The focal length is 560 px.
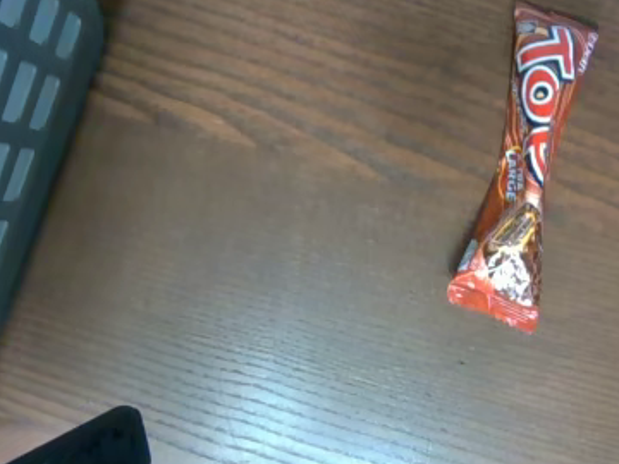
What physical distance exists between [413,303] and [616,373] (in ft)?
0.419

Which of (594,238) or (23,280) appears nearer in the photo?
(594,238)

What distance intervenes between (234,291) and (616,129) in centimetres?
24.2

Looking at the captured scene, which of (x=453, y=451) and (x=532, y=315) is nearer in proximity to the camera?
(x=532, y=315)

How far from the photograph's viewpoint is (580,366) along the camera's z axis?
304mm

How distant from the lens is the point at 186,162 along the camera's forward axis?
13.27 inches

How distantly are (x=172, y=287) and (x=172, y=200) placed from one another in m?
0.050

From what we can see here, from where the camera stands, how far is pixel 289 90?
329 millimetres

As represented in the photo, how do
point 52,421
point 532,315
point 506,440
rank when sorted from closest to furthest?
point 532,315 → point 506,440 → point 52,421

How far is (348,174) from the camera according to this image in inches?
12.76

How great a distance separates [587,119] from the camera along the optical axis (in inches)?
12.00

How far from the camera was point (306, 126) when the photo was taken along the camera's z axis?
328 millimetres

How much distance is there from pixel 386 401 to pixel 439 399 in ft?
0.102

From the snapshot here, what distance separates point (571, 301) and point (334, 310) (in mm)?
139

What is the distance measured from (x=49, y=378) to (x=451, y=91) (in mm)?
284

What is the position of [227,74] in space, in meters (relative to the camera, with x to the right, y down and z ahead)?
(-0.045, -0.090, 0.334)

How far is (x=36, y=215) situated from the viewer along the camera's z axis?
338 millimetres

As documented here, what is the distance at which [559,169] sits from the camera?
30.7 cm

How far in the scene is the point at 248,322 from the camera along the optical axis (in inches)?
13.05

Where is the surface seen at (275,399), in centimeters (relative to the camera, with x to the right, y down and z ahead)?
(-1.8, 9.7, 32.9)

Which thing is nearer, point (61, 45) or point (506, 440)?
point (61, 45)

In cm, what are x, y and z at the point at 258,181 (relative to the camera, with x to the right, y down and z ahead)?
(-2.7, -2.9, 33.1)

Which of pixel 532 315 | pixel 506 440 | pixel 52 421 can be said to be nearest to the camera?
pixel 532 315
